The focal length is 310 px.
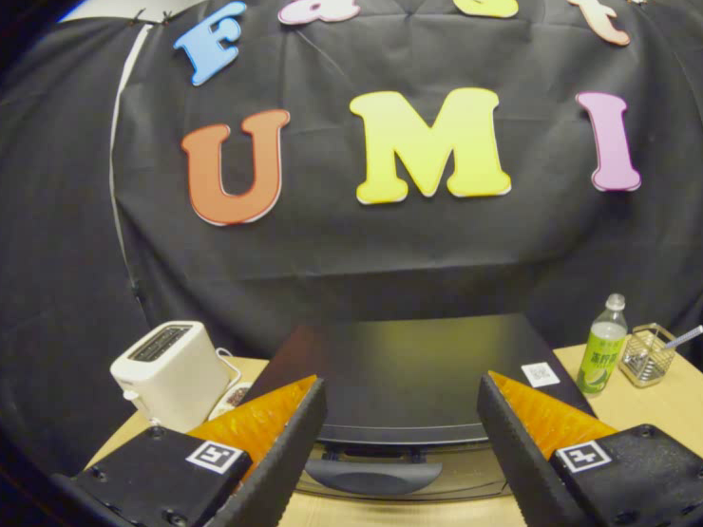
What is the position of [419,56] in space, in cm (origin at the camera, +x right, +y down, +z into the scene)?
(13.5, -58.2, 56.5)

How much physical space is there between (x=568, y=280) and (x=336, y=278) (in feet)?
1.784

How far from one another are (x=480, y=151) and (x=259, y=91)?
58.1cm

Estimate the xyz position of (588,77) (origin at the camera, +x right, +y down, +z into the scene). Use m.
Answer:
(0.575, -0.568, 0.452)

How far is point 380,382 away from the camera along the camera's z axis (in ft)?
0.905

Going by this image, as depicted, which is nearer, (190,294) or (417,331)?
(417,331)

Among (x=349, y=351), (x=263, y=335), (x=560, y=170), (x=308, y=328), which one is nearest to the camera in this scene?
(x=349, y=351)

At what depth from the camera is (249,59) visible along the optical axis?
0.631 meters

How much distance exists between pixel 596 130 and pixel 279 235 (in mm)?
817

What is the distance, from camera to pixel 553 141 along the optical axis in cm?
53.5

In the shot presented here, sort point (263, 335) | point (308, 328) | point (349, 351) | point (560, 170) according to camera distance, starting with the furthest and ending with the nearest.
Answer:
point (263, 335), point (560, 170), point (308, 328), point (349, 351)

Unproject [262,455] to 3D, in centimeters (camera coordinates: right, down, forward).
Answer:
(-3.3, 7.1, 7.7)

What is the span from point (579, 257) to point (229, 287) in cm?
85.5

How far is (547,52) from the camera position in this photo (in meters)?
0.473

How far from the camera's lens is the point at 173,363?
408 mm

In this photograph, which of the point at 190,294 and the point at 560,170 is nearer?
the point at 560,170

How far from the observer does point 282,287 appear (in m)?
0.705

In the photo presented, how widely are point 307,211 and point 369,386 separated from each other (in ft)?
1.624

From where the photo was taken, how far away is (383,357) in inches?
12.49

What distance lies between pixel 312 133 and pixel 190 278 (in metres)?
0.519

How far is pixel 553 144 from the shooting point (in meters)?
0.536

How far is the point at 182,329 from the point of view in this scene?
0.515 meters
